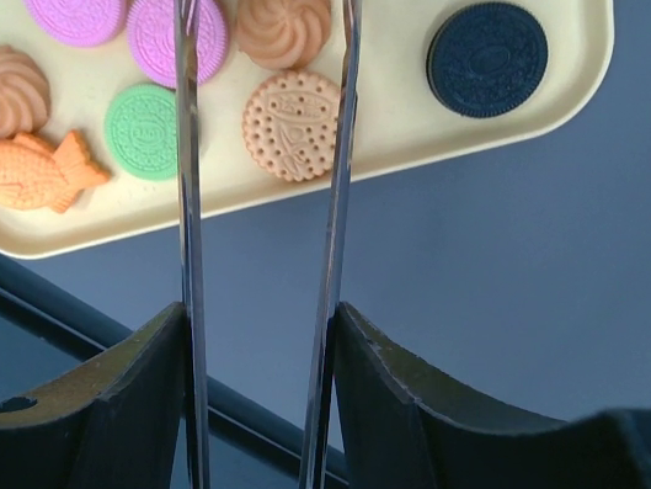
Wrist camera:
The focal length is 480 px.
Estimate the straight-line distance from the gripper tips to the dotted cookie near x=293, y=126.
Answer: approximately 9.9 cm
